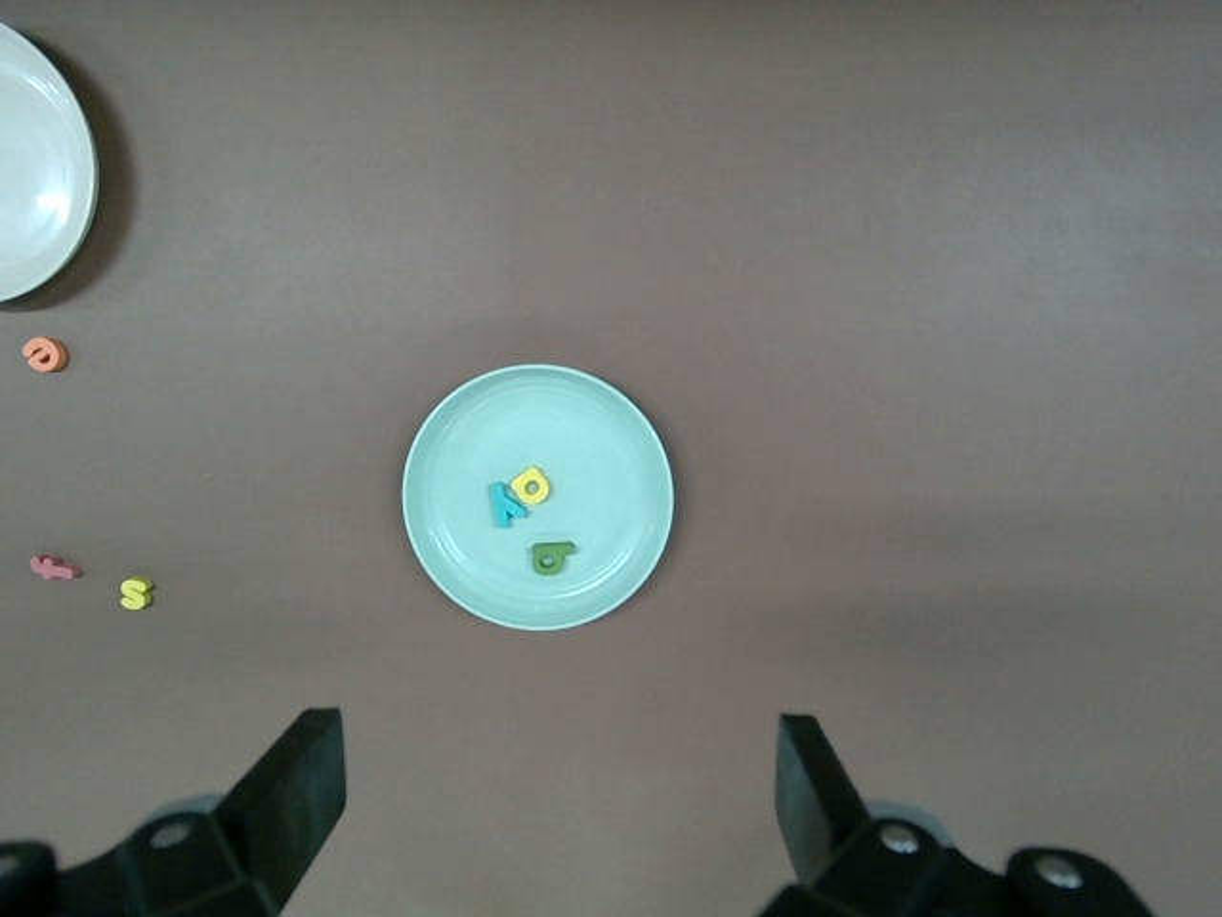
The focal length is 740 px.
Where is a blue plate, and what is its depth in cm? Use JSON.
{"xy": [558, 421], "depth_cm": 55.2}
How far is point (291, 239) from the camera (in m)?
0.544
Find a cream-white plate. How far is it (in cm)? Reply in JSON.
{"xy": [48, 161], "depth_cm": 53.4}
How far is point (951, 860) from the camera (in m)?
0.102
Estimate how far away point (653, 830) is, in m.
0.606
